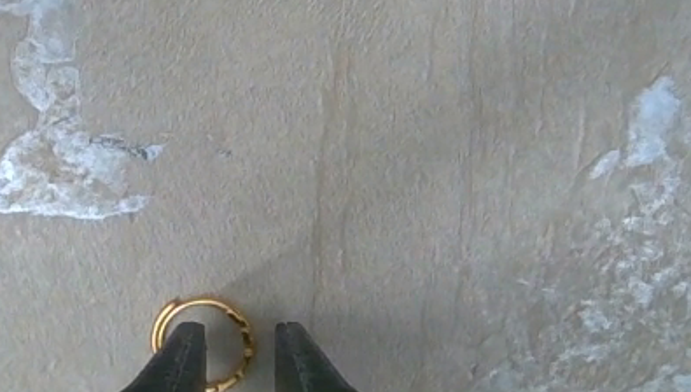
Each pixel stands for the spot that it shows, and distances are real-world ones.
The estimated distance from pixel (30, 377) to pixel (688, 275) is 13.5 centimeters.
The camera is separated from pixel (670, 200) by 15.3 centimeters.
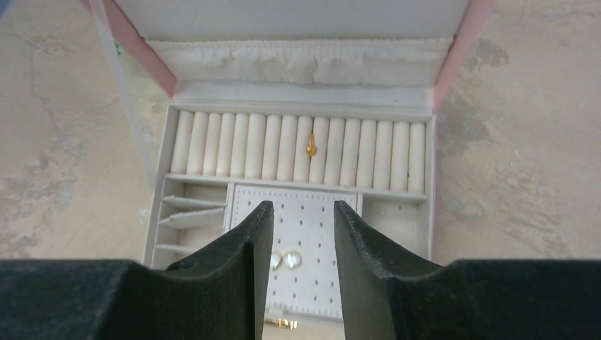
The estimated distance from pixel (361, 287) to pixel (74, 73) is 46.7 centimeters.
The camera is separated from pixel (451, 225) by 29.9 centimeters.
